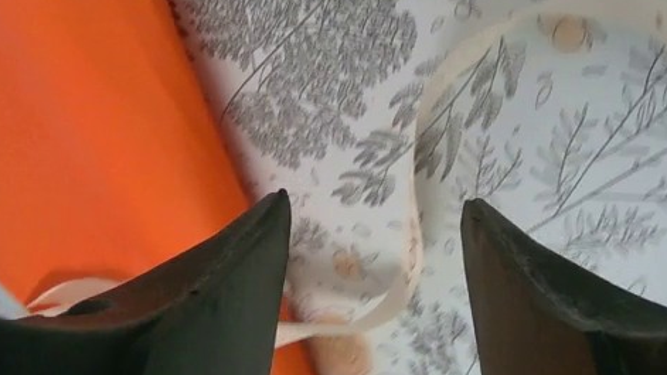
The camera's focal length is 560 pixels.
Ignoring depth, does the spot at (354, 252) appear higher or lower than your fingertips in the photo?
Lower
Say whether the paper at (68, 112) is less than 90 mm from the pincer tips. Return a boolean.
False
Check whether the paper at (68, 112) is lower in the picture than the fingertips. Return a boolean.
False
